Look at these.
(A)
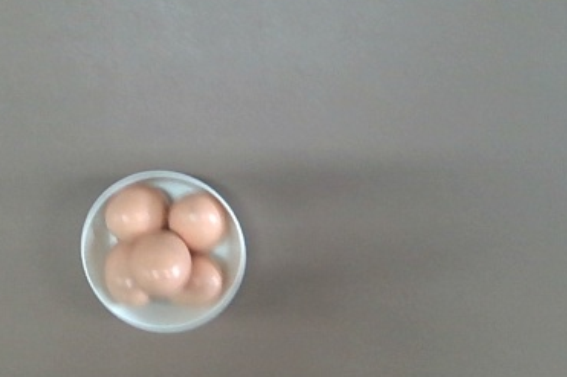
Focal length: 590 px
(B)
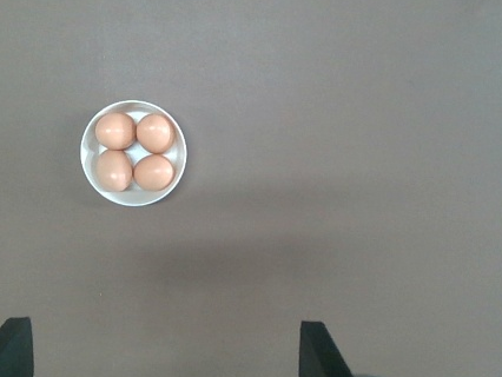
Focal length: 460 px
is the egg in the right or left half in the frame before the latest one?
Left
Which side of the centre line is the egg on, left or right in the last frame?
Left
